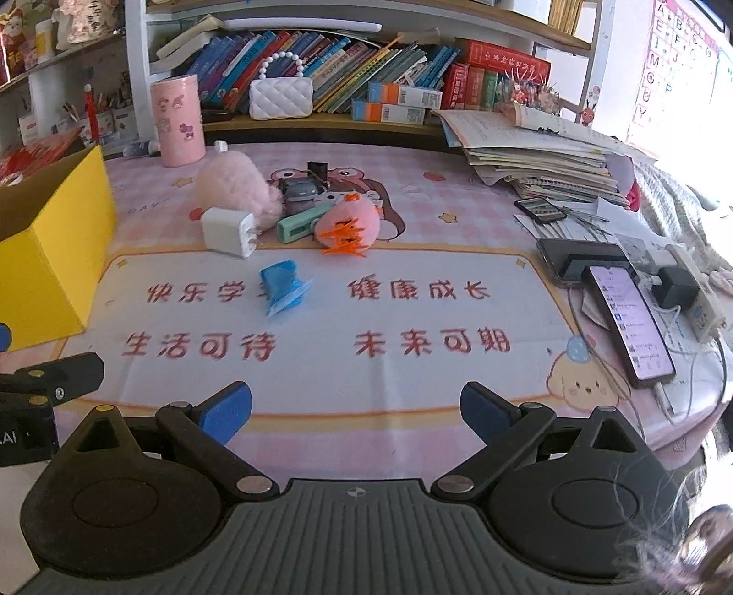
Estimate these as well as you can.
Operator: Give me the range from the camera to the tabletop seen at <412, 380>.
Options: 15.7 inches | 4.1 inches | 6.4 inches | 10.0 inches
Robot: 10.0 inches
Operator: Can you tell how far the spot at pixel <491, 425> is from the camera?
Options: 7.0 inches | 4.0 inches
Robot: 4.0 inches
Operator: For this image, is the spot at pixel <623, 435> less than 1.1 inches away from the camera?
Options: No | Yes
Robot: No
